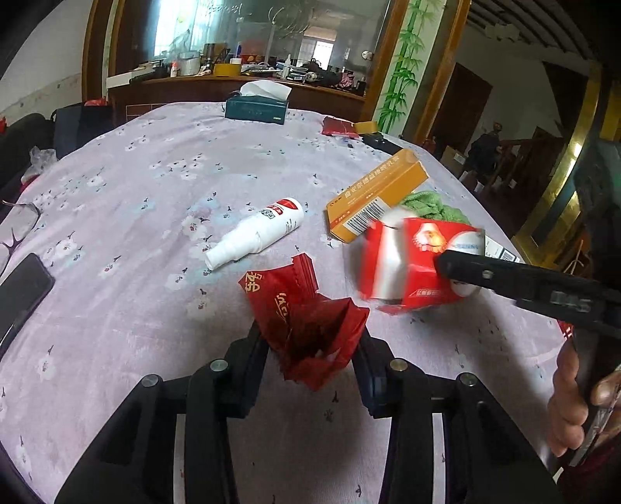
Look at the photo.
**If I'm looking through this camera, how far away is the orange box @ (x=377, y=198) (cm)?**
19.5 centimetres

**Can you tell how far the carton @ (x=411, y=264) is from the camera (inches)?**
6.0 inches

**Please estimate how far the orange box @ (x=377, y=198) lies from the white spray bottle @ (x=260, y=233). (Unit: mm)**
102 millimetres

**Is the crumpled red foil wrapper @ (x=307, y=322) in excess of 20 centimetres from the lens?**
no

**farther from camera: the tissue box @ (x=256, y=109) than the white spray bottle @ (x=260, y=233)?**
yes

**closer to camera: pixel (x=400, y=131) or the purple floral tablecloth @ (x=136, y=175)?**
the purple floral tablecloth @ (x=136, y=175)

